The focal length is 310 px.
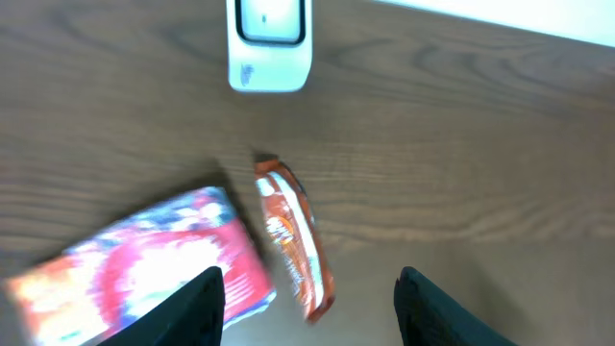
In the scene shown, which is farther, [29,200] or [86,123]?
[86,123]

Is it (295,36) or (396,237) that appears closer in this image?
(295,36)

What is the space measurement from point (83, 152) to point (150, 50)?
133 mm

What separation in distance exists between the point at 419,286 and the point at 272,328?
29.1cm

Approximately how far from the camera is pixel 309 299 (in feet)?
1.034

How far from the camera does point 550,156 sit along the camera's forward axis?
484mm

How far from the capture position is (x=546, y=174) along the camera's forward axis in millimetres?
475

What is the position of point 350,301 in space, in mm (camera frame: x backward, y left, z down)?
(-354, -46, 145)

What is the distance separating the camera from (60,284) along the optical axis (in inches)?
10.00

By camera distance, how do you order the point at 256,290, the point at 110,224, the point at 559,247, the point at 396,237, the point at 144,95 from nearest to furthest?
1. the point at 256,290
2. the point at 110,224
3. the point at 144,95
4. the point at 396,237
5. the point at 559,247

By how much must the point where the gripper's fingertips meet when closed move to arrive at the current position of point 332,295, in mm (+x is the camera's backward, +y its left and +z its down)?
(-250, -26, 101)

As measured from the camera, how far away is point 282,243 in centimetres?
33.2

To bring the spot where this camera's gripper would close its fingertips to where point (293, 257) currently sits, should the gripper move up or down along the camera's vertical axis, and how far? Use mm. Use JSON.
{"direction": "down", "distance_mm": 52}

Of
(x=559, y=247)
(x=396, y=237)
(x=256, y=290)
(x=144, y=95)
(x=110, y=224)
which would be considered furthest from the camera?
(x=559, y=247)

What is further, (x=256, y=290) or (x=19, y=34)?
(x=19, y=34)

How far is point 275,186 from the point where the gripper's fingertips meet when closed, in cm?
23.5

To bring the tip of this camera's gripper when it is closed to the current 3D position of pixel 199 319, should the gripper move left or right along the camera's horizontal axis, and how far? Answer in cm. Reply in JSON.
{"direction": "left", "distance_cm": 2.6}

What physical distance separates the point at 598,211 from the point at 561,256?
113 millimetres

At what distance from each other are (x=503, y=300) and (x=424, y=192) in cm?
17.8

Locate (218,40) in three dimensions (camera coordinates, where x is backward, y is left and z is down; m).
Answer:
(-0.374, 0.110, -0.160)

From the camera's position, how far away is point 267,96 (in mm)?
376

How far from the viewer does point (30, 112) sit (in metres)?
0.305

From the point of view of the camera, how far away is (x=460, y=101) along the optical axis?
457mm

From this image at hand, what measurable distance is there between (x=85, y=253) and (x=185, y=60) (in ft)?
0.745

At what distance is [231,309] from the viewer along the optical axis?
26.7 cm

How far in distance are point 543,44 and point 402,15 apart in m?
0.276

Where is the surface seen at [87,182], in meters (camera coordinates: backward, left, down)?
(-0.307, 0.220, 0.008)
